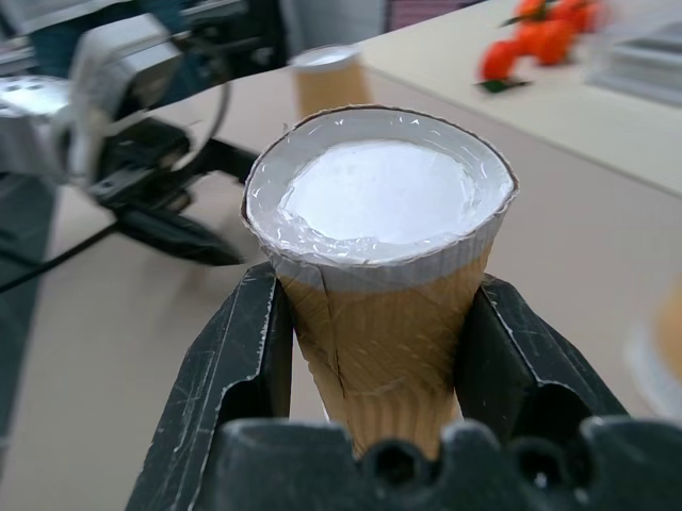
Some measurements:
Distance of the spot at <413, 332> from the lens? (Unit: inches)
Answer: That's 2.9 inches.
I need to know which of the spot at <531, 49> and the spot at <350, 364> is farther from the camera.
Answer: The spot at <531, 49> sits farther back.
Is the spot at <131, 137> less than 6 inches from the camera? (yes/no)
Answer: no
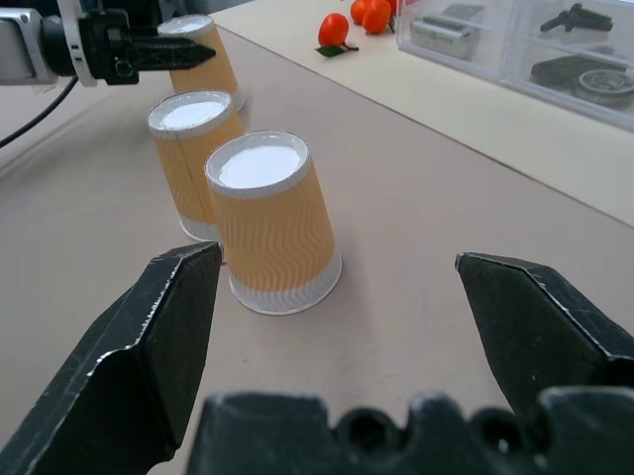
Distance of the spot at <482, 277> from the lens? (Unit: inches)
Answer: That's 3.5 inches.
I need to know which of the spot at <116, 61> and the spot at <28, 134> is farther from the camera.
Answer: The spot at <28, 134> sits farther back.
Is the spot at <582, 214> less than 20 inches from the camera? (yes/no)
Answer: yes
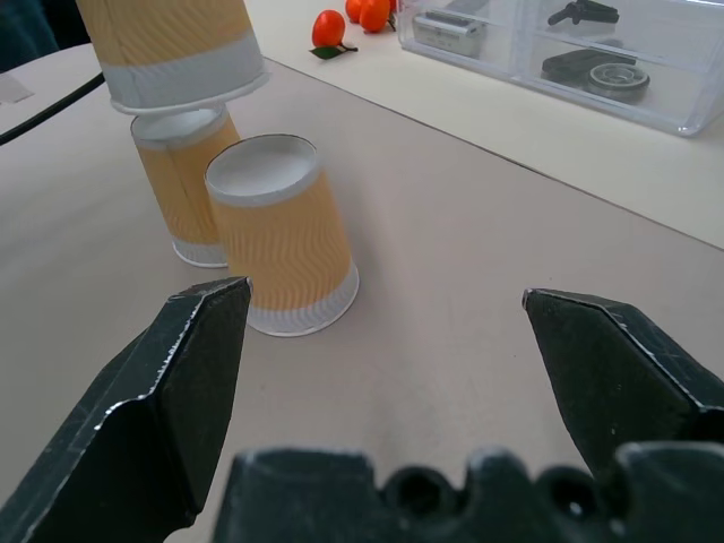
Distance of the spot at <381, 371> from the lens? (Unit: inches)
Answer: That's 8.4 inches.
I need to know which of the spot at <94, 32> and the spot at <491, 132> is farther from the camera.
Answer: The spot at <491, 132> sits farther back.
Is the spot at <546, 351> less than 8 inches from the camera? (yes/no)
Answer: yes
